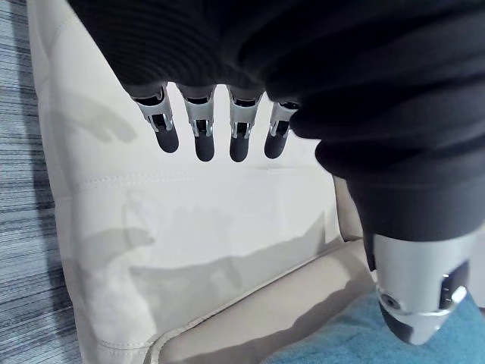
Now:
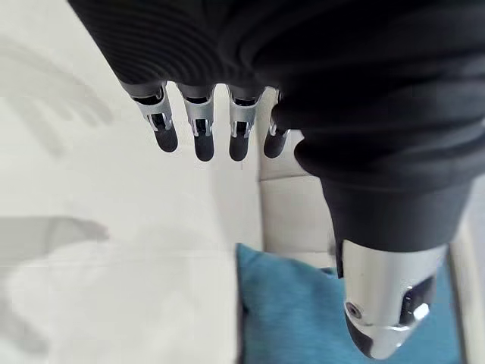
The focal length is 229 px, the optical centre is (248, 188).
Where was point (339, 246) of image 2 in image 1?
on the gripper
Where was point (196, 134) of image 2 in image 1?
on the gripper
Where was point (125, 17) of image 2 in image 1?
on the gripper
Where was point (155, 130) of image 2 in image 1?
on the gripper
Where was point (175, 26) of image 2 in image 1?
on the gripper
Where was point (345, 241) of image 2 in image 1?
on the gripper
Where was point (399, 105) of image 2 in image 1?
on the gripper
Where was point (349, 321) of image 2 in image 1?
on the gripper
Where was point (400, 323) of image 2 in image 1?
on the gripper
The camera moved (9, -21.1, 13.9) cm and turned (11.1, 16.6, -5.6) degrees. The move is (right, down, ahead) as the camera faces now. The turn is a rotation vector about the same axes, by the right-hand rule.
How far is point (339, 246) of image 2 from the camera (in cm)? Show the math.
Same point in image 1: it moves with the camera, so can't triangulate
Depth ≈ 8.8 cm
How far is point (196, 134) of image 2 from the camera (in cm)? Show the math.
Same point in image 1: it moves with the camera, so can't triangulate
Depth ≈ 16.4 cm
